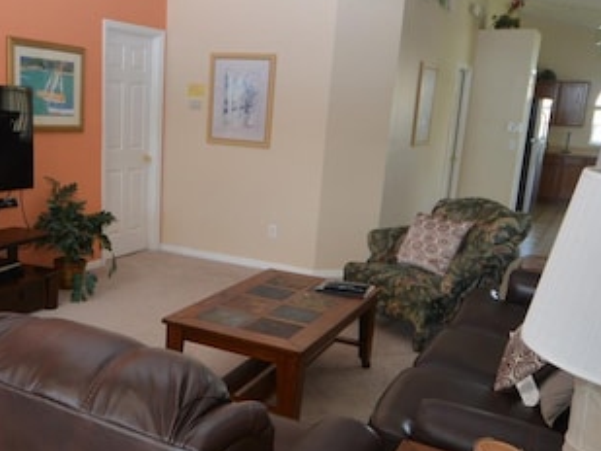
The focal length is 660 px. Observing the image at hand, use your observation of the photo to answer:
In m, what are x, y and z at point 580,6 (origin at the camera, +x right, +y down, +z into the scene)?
(3.46, -2.74, 9.09)

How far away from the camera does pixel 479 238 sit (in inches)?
167

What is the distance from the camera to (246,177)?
19.0ft

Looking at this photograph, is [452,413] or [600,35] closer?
[452,413]

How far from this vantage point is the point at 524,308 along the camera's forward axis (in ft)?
11.5

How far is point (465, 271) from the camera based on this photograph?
408cm

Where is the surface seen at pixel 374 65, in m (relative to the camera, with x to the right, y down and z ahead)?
(0.56, -1.26, 5.43)

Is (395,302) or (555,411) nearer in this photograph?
(555,411)

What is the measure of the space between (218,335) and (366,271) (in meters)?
1.62

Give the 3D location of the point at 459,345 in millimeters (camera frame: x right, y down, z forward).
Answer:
(655, 507, 2889)

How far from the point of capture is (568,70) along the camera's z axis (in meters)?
11.6

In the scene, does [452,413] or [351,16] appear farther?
[351,16]

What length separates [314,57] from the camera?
5422 millimetres

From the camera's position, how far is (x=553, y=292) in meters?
1.25

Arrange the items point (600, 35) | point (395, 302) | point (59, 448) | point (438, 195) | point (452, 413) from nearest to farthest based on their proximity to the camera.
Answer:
point (59, 448) < point (452, 413) < point (395, 302) < point (438, 195) < point (600, 35)

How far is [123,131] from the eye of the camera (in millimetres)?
5609

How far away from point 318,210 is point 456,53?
2.76 m

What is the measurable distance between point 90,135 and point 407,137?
279 centimetres

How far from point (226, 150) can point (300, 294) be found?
263 centimetres

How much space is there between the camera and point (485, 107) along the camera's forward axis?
842 centimetres

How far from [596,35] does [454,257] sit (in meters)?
8.56

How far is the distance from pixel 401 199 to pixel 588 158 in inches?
247

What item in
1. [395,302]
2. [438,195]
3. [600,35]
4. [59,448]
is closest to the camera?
[59,448]
